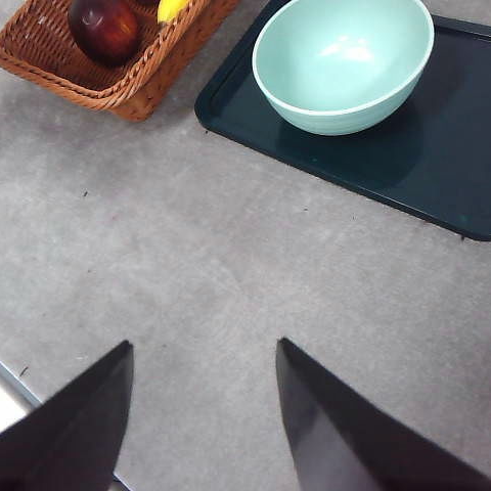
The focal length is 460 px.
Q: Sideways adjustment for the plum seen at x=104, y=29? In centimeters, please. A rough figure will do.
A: left 9
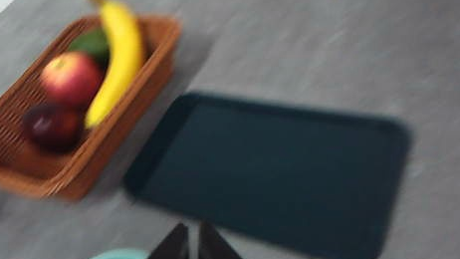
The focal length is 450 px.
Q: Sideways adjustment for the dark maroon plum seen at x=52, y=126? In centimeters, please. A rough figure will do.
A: left 16
